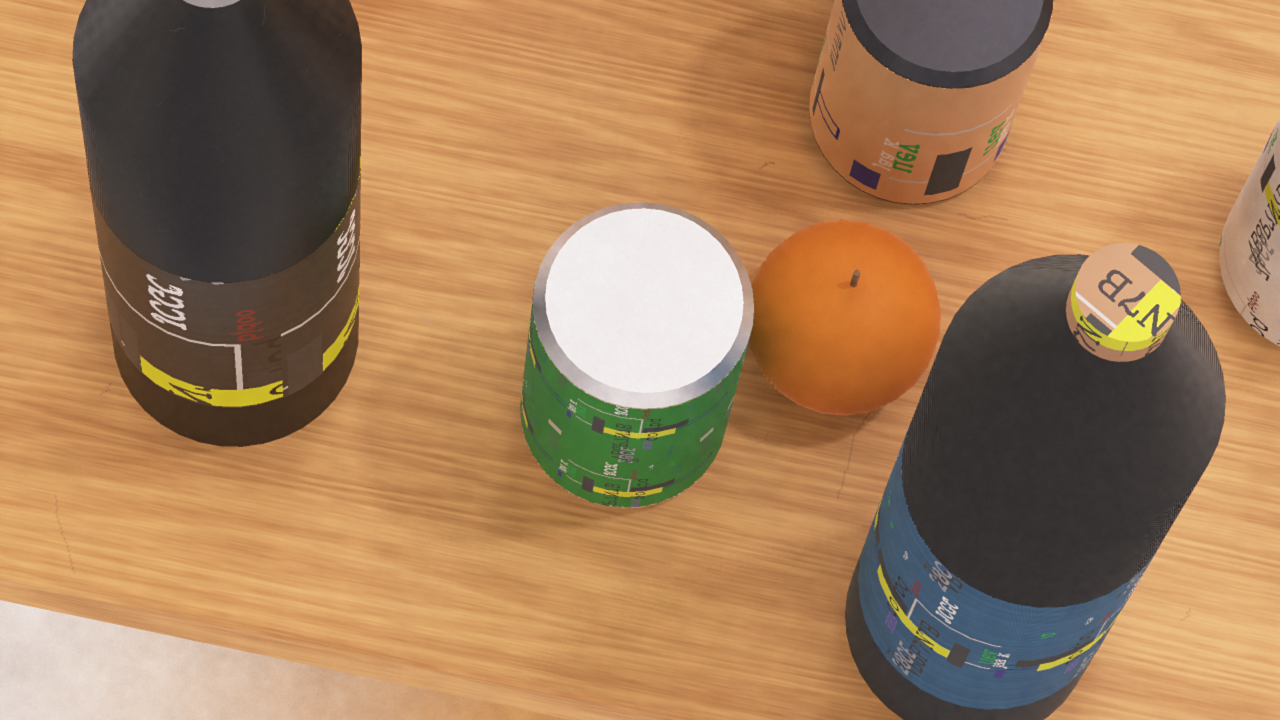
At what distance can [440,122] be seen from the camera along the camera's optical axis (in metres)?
1.488

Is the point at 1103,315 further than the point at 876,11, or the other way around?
the point at 876,11

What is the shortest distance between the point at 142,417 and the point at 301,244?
17.8 centimetres

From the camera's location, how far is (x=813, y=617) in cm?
142.9

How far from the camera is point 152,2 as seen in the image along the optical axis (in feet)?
3.899

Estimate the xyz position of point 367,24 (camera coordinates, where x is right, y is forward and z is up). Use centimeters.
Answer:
(-10.1, 150.0, 12.4)

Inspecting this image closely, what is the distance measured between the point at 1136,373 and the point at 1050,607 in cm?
13.3

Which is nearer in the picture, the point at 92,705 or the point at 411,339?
the point at 411,339

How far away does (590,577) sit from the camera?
1429mm

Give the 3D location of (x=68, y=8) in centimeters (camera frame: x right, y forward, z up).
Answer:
(-21.0, 149.4, 12.9)

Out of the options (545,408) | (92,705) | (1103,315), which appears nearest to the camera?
(1103,315)

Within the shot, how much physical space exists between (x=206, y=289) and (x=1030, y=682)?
0.997ft

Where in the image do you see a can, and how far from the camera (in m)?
[634,353], 1.342 m

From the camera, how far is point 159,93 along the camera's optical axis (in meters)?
1.202

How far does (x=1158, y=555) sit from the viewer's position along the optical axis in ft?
4.746

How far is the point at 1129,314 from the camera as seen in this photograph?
1.141m

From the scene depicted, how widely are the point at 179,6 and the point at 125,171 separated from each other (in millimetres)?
76

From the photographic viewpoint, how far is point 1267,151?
1.410 meters
